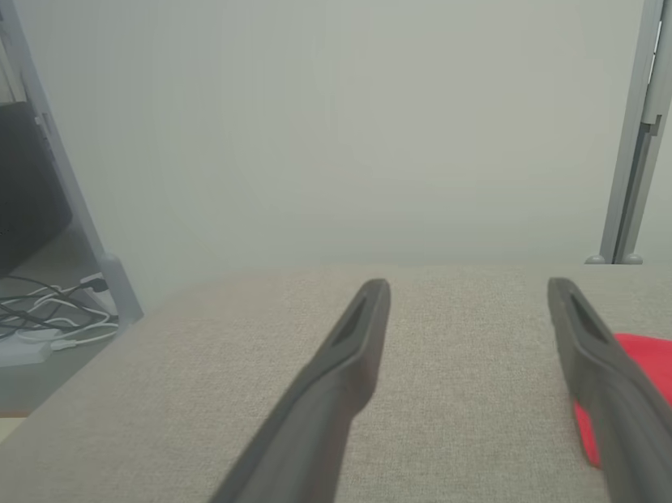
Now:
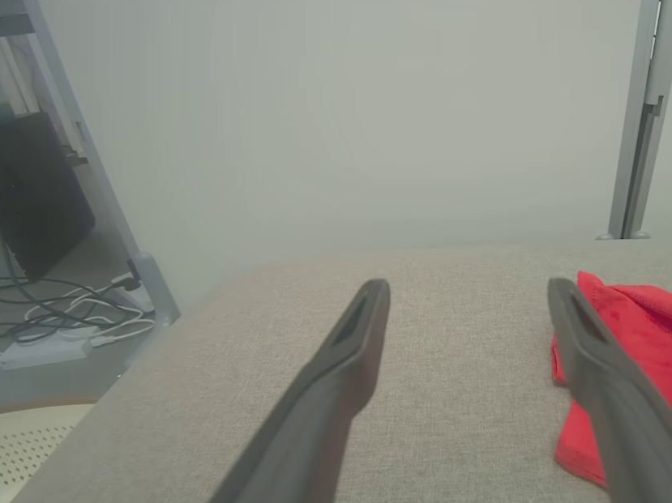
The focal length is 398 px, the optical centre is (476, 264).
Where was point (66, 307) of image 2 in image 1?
[29, 306]
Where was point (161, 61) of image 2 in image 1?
[135, 54]
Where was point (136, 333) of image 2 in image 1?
[99, 338]
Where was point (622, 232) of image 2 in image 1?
[613, 256]
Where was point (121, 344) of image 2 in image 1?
[82, 349]
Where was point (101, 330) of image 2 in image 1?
[63, 333]
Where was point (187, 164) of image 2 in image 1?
[158, 164]
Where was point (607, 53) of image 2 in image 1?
[605, 68]
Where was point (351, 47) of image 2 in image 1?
[337, 49]
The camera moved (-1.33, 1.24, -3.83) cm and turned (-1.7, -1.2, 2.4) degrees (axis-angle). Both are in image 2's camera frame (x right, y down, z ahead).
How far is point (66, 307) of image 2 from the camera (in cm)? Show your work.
In image 1: (29, 306)
Lens distortion: too large to triangulate
Estimated depth ~ 103.2 cm
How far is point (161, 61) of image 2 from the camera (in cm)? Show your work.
In image 1: (135, 54)
Lens distortion: too large to triangulate
Estimated depth ~ 63.0 cm
